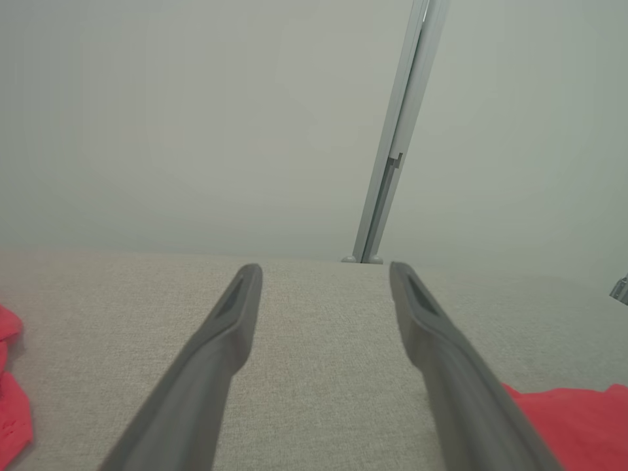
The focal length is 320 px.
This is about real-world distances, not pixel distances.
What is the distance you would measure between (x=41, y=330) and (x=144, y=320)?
7.5 centimetres

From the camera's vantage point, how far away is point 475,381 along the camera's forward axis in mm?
61

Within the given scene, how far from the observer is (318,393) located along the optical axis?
0.767 ft

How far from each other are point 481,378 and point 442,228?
802 millimetres

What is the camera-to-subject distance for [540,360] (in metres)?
0.304

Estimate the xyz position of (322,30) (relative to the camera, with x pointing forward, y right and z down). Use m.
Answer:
(0.578, 0.015, -0.364)

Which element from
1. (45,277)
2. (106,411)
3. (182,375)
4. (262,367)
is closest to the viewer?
(182,375)

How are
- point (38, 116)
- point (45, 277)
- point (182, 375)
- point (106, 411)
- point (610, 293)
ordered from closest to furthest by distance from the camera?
1. point (182, 375)
2. point (106, 411)
3. point (45, 277)
4. point (38, 116)
5. point (610, 293)

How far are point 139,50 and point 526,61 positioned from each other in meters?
0.756

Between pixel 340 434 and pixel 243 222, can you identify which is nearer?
pixel 340 434

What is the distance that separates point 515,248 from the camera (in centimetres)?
87.1

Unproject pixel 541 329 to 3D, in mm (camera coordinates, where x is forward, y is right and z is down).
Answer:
(364, 276, 114)

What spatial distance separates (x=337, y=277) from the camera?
1.373 ft

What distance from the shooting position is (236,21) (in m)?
0.549

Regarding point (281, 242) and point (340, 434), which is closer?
point (340, 434)

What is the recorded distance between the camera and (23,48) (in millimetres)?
506

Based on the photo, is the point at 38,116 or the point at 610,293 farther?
the point at 610,293

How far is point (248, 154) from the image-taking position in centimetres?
64.1

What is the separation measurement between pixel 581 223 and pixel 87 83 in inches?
47.70

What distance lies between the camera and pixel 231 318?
78 mm

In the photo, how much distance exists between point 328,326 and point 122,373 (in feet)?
0.564

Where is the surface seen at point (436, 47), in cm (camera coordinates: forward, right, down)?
(63.1, 24.2, -37.3)

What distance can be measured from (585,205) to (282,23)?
2.978ft
